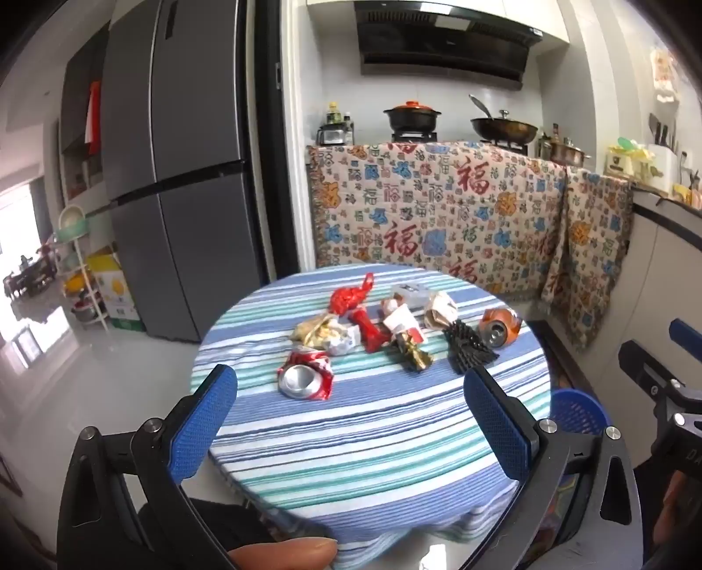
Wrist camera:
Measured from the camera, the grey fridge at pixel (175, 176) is 805 millimeters away.
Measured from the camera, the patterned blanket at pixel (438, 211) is 849 millimeters away.
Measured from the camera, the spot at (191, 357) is 1161 millimeters away.
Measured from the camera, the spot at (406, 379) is 396 millimeters away.
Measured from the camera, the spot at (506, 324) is 426 millimeters away.
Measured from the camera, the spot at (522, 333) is 466 millimeters away.
